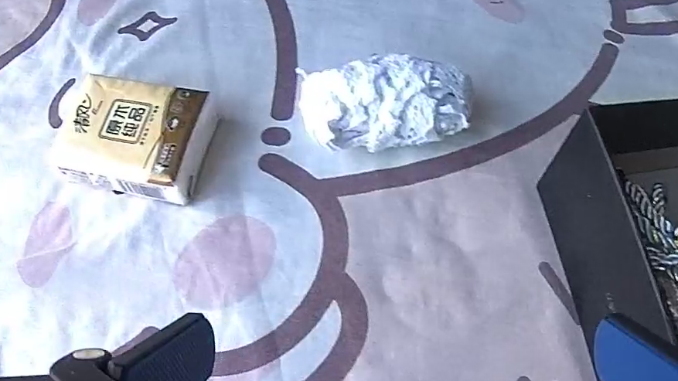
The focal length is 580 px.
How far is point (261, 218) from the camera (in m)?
0.266
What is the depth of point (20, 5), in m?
0.318
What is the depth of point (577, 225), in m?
0.253
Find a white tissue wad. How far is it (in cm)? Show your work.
Pixel: (390, 100)
Edges: (300, 114), (470, 89)
Apparent size = sqrt((470 - 300)^2 + (114 - 89)^2) = 172 px
True size ≈ 8.2 cm
Depth = focal length * true size / apparent size = 580 * 8.2 / 172 = 27.7 cm
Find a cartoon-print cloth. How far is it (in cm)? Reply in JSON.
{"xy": [386, 302], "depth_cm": 25.4}
